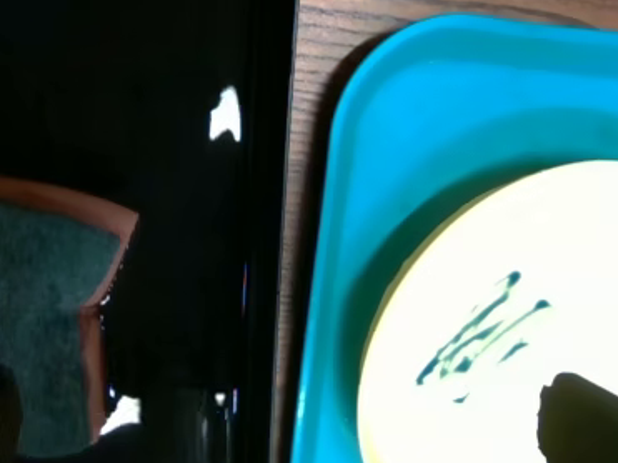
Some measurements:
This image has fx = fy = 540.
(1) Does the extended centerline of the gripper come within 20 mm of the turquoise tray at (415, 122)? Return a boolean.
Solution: False
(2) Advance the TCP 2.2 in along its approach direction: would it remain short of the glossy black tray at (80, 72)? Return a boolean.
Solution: True
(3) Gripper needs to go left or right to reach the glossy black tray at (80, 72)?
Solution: Left
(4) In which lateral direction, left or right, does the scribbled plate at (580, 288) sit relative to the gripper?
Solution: Right
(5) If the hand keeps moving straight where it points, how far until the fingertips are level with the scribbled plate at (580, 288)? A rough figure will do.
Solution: 13 cm
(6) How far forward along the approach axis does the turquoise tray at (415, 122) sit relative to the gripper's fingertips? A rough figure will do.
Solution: 13 cm
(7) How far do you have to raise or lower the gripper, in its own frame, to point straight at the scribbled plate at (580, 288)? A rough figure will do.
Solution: Down: 7 cm
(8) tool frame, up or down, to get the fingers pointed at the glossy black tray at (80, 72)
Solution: Up
